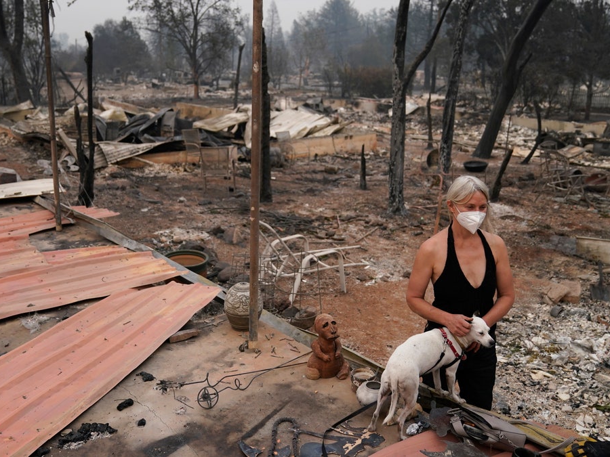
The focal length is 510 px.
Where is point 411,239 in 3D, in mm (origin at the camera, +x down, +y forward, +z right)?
(207, 9798, 2026)

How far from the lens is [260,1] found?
364cm

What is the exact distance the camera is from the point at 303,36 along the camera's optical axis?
72.3 metres

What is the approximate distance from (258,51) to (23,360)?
2866 mm

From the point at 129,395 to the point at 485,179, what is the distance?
12.8 m

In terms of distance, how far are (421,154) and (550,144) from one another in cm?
420

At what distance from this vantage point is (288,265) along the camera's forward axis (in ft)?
24.1

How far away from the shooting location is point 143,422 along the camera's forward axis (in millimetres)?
3206

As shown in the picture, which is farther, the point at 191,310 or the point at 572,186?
the point at 572,186

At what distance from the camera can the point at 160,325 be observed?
4371mm

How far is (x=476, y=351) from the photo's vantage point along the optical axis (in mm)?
3078

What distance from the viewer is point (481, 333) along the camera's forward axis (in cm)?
288

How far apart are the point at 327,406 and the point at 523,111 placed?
2655 centimetres

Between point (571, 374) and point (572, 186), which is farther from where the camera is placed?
point (572, 186)

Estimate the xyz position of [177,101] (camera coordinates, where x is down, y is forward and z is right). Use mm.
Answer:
(-8049, 32121, -8036)

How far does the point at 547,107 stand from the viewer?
27009 mm

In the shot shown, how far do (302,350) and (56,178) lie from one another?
4.17m

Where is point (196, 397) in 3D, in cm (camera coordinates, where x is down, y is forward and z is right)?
(116, 350, -75)

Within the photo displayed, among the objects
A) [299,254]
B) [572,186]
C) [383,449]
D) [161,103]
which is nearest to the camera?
[383,449]

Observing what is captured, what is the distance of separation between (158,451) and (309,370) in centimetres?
121

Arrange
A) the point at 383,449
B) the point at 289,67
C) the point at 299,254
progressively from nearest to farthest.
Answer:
the point at 383,449 → the point at 299,254 → the point at 289,67

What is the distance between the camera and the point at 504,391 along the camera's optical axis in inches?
193

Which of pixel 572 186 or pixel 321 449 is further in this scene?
pixel 572 186
